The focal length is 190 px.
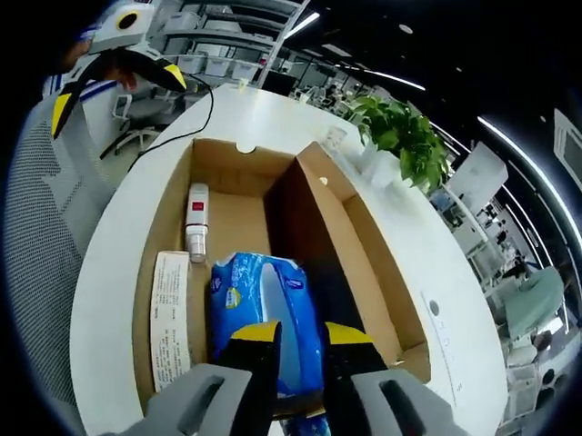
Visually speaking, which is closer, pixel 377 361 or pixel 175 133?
pixel 377 361

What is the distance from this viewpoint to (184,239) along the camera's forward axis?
0.20 m

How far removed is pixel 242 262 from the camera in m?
0.16

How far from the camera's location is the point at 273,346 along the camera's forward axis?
0.261 feet

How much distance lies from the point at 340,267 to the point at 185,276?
0.13 m

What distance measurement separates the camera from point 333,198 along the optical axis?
0.32 meters

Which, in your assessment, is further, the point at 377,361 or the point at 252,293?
the point at 252,293

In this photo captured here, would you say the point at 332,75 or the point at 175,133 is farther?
the point at 332,75

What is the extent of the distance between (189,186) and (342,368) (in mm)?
278

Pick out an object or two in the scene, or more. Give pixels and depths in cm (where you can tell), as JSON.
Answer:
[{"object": "open shoe box", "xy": [364, 272]}, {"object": "lid", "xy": [357, 250]}, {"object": "paper slip", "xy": [169, 318], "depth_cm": 9.7}, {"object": "small white bottle", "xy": [196, 218], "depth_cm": 19.8}]

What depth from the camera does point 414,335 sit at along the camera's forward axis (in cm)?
20.7

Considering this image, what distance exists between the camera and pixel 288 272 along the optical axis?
17.8 cm

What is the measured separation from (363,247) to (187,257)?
10.48 inches

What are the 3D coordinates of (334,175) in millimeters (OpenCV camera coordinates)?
(58, -102, 318)

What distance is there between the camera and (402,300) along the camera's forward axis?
242 millimetres

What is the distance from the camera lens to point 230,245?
0.752ft

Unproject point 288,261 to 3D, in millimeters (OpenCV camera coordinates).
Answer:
(-12, 27, 193)

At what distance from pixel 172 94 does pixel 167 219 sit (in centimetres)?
235.1
